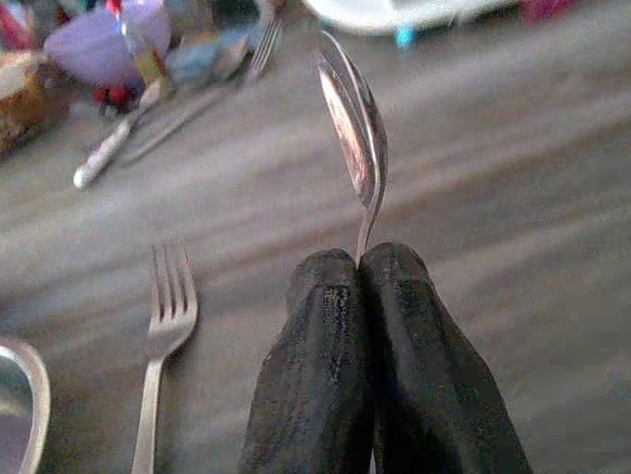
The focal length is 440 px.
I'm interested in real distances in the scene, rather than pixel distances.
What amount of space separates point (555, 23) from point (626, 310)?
0.824 feet

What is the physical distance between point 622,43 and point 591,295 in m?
0.198

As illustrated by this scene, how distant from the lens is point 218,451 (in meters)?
0.135

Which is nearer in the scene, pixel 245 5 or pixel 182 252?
pixel 182 252

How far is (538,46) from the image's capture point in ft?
0.923

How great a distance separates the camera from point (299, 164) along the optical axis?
253 mm

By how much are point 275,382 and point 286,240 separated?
14.3 centimetres

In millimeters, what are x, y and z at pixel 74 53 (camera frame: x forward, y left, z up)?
(430, 239, 182)

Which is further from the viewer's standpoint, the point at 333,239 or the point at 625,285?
the point at 333,239

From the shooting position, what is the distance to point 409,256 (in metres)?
0.091

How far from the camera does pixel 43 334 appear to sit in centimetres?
20.0

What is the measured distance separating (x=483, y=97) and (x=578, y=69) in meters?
0.055

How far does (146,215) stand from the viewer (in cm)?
26.0

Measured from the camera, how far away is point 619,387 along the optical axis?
11.6cm

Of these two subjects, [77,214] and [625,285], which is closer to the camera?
[625,285]

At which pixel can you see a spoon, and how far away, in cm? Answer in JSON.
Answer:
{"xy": [353, 135], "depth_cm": 11.6}

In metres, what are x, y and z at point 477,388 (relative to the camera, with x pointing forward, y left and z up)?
(0.062, -0.023, -0.022)

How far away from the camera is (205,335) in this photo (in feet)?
0.567
